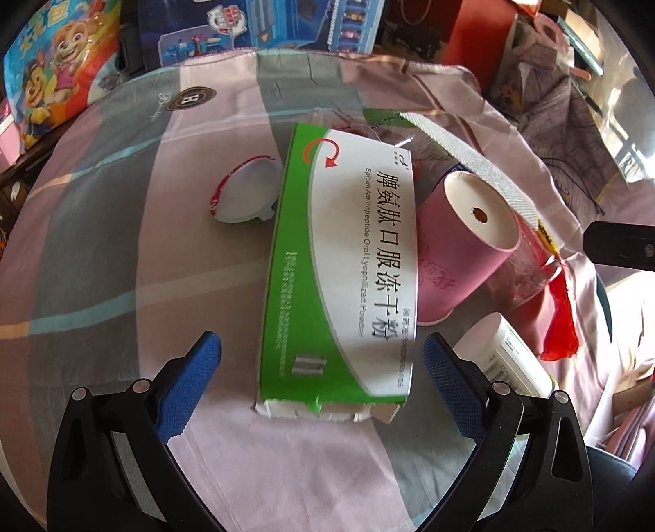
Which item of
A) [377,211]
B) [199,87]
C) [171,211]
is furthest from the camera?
[199,87]

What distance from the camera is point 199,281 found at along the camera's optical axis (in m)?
0.156

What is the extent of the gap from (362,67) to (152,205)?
0.436m

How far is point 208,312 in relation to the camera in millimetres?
147

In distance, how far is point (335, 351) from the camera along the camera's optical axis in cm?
10.7

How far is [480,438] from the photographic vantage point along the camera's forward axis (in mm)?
52

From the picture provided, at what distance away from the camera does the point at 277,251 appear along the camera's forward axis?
0.366ft

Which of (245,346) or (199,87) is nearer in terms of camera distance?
(245,346)

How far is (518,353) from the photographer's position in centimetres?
10.8

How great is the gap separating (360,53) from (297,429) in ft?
1.805

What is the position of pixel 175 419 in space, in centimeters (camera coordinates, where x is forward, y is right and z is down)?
(6.2, -4.8, 5.1)

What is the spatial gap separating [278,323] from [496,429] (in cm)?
9.3

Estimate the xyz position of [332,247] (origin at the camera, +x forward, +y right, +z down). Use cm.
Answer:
(11.6, 0.6, -0.8)

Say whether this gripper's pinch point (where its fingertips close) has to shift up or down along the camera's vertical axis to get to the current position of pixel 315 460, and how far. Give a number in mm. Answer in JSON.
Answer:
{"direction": "down", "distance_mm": 76}

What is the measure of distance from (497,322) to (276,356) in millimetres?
127

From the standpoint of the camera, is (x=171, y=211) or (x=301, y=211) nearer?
(x=301, y=211)

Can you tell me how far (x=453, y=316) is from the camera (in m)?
0.168

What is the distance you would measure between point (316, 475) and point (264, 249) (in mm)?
153

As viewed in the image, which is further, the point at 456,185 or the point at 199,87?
the point at 199,87

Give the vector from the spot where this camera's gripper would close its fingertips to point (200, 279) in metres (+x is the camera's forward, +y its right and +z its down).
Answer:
(0.026, -0.081, -0.025)

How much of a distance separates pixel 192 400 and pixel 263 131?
0.263 metres

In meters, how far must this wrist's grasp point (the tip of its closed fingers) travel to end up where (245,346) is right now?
0.048

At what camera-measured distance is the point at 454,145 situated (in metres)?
0.162

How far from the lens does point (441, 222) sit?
0.362ft

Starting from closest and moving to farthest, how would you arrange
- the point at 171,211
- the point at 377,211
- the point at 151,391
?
the point at 151,391, the point at 377,211, the point at 171,211

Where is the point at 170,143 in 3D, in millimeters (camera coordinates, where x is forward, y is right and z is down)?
(226, -170, -139)

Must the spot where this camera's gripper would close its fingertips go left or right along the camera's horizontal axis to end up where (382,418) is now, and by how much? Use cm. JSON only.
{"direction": "right", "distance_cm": 3.4}
